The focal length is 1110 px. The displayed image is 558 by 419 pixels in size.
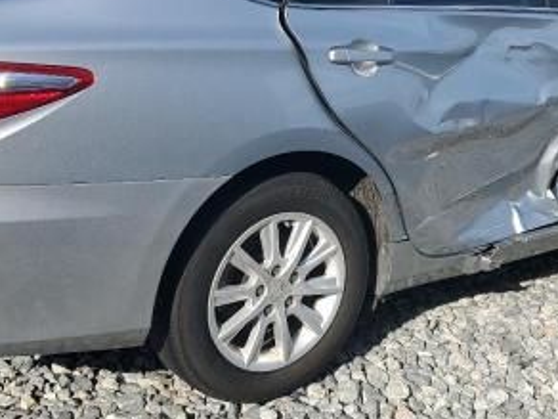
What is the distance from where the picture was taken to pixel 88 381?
3.51m

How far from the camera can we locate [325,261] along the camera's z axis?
3.37 m

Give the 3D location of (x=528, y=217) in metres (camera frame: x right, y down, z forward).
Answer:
(0.88, 0.03, 3.91)

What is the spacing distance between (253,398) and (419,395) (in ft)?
1.78

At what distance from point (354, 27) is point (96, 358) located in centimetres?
135

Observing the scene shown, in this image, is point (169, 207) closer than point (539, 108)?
Yes

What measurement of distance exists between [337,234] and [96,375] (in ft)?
2.92

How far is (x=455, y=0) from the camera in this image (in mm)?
3613

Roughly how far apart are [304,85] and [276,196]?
0.33 metres

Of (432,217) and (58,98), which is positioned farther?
(432,217)

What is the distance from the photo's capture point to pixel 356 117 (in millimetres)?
3263

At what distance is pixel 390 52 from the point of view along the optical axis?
11.0 ft

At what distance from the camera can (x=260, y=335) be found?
3.30 metres

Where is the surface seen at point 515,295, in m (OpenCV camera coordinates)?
(0.92, 0.33, 4.32)

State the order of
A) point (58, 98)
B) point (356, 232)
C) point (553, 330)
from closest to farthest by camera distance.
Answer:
point (58, 98) → point (356, 232) → point (553, 330)

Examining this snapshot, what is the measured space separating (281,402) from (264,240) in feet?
1.81

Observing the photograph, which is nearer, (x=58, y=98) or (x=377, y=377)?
(x=58, y=98)

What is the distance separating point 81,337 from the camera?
2.98 m

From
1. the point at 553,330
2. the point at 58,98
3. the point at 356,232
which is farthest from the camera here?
the point at 553,330

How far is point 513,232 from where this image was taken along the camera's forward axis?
386 centimetres

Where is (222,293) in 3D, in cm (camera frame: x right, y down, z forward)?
(-16, 24, 319)

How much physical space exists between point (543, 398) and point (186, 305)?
4.03 ft

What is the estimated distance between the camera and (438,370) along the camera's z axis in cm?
369
